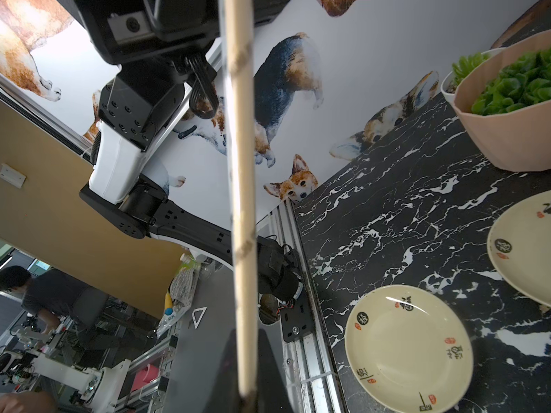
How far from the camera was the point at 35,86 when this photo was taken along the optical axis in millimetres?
497

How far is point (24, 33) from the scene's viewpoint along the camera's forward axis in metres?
0.446

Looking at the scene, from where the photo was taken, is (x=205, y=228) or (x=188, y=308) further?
(x=188, y=308)

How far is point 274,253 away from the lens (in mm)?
456

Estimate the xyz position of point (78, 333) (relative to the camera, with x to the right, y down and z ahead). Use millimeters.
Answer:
(-1924, 1157, 2038)

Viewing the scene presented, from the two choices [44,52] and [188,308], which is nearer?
[44,52]

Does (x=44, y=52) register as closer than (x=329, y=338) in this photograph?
No

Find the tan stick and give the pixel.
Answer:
(241, 178)

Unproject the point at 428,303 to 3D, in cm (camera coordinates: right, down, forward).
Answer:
(20.5, 12.3, 33.8)

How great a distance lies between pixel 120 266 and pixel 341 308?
3.378 feet

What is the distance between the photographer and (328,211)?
23.73 inches

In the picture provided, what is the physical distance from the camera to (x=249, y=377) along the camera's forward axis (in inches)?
2.41

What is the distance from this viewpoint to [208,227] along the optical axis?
42.0 cm

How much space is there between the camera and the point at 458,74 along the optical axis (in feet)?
1.317

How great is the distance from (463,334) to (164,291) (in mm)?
1178

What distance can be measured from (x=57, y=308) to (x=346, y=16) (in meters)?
2.698

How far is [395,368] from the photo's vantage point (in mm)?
323

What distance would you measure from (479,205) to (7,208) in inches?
54.86
